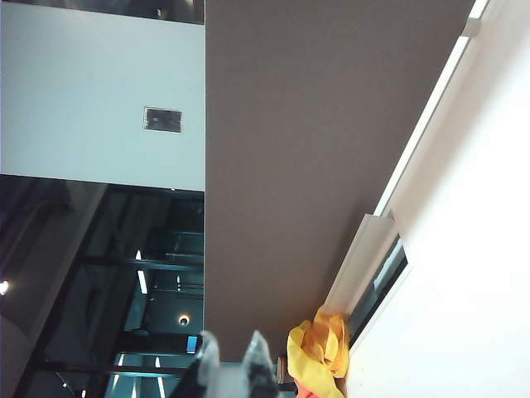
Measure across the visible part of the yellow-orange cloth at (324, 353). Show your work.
Physical size ~ 14.2 cm
Endpoints: (287, 353), (348, 353)
Apparent size = 348 - 287 = 61 px
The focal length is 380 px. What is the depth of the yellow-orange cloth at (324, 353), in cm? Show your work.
Depth = focal length * physical size / apparent size = 380 * 14.2 / 61 = 88.5 cm
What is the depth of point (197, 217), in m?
5.635
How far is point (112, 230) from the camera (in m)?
5.073
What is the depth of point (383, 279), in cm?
70.9
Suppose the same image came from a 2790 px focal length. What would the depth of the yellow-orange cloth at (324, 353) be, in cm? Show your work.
Depth = focal length * physical size / apparent size = 2790 * 14.2 / 61 = 649.5 cm
